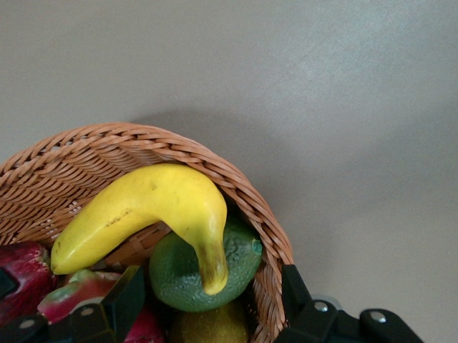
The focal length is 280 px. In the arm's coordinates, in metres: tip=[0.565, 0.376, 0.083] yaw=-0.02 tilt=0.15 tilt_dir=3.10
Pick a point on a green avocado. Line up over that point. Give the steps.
Green avocado: pixel (179, 276)
Going straight down, the gripper lands at: (212, 273)
Gap right in the image ≈ -0.022 m
Gap up in the image ≈ -0.004 m
Image right, in the arm's axes = (cos(yaw), sin(yaw)) = (cos(-0.02), sin(-0.02)) = (1.000, -0.020)
Image up, in the arm's axes = (-sin(yaw), cos(yaw)) = (0.020, 1.000)
Move = gap right * image right + gap up * image up = -0.022 * (1.000, -0.020) + (-0.004) * (0.020, 1.000) = (-0.022, -0.004) m
Goal = tip + move = (0.565, 0.376) + (-0.022, -0.004) = (0.543, 0.372) m
Length of the move = sqrt((-0.022)^2 + (-0.004)^2) = 0.022 m
Lined up already (within 0.02 m)? 0.022 >= 0.02, so no
